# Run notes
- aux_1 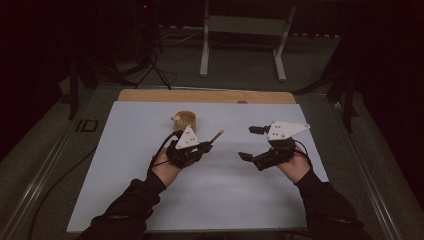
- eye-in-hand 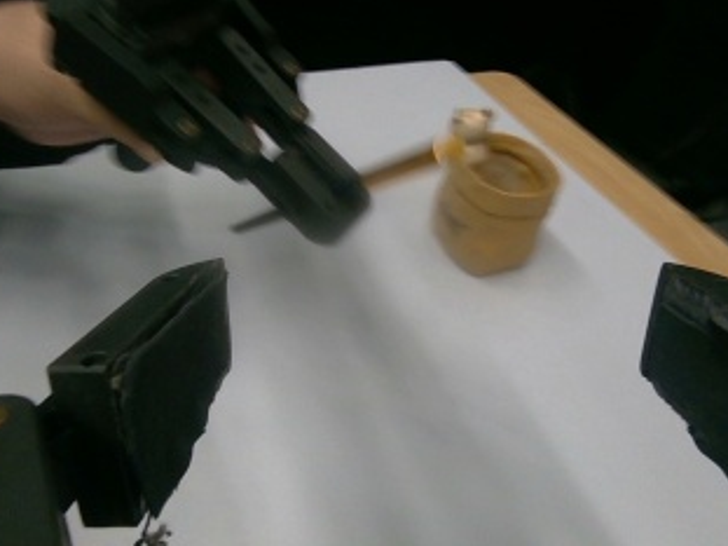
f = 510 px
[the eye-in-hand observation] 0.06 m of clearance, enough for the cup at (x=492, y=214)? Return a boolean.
False
